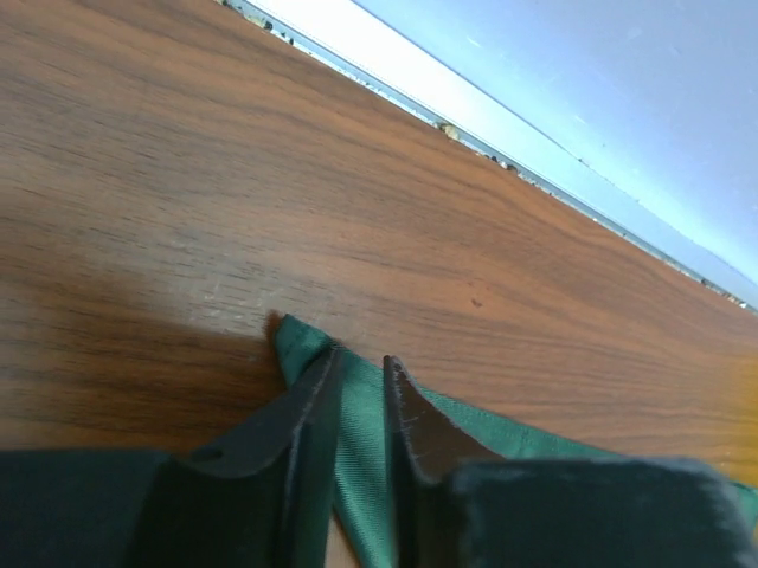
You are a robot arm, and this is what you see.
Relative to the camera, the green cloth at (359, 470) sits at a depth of 160 mm.
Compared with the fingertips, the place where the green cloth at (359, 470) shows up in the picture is lower.
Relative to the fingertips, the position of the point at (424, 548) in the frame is lower.
